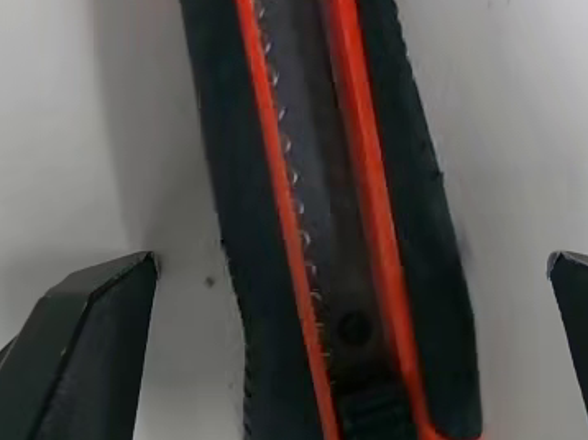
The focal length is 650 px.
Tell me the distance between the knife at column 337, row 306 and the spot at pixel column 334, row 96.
A straight line from the knife at column 337, row 306 to the spot at pixel column 334, row 96 would be 29 mm long.
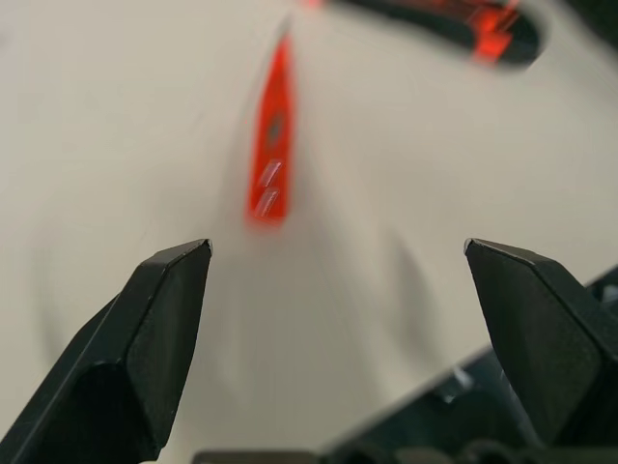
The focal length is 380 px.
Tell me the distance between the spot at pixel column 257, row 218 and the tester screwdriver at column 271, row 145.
A straight line from the spot at pixel column 257, row 218 to the tester screwdriver at column 271, row 145 would be 35 mm long.
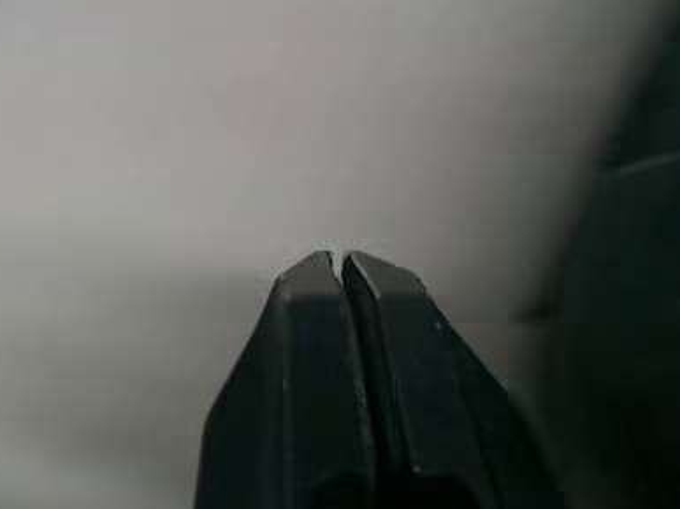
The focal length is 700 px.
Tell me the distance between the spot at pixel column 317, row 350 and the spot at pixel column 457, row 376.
A straight line from the spot at pixel column 317, row 350 to the spot at pixel column 457, row 376 would be 14 mm long.
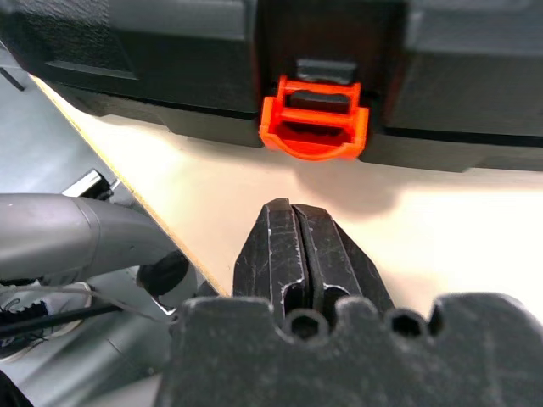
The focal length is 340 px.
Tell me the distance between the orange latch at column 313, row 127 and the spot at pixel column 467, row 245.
A straight line from the orange latch at column 313, row 127 to the spot at pixel column 467, row 245 would be 69 mm long.
